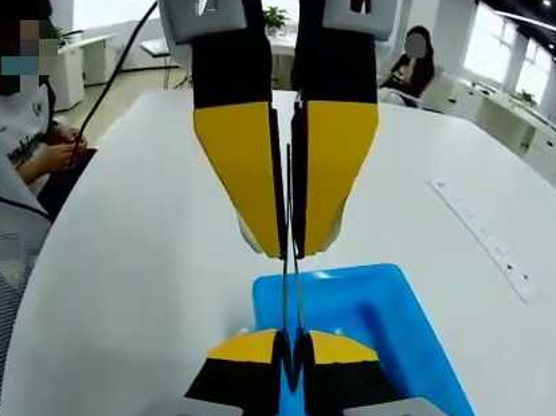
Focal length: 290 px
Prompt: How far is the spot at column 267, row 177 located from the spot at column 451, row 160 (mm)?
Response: I get 622 millimetres.

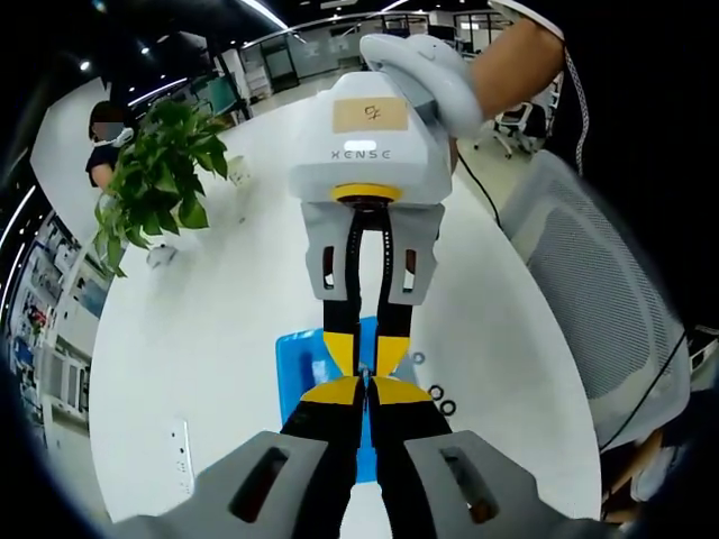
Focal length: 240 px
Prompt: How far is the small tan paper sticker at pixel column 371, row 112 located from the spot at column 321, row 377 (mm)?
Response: I get 275 millimetres.

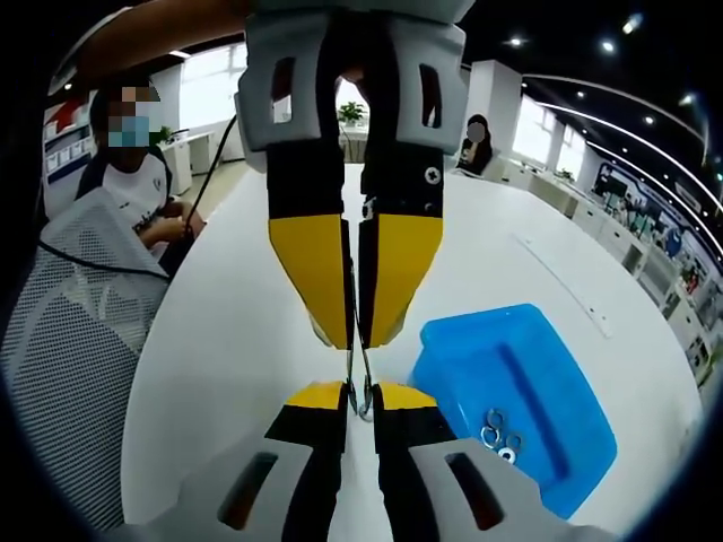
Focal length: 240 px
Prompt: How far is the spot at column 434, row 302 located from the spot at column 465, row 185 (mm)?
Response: I get 595 millimetres.

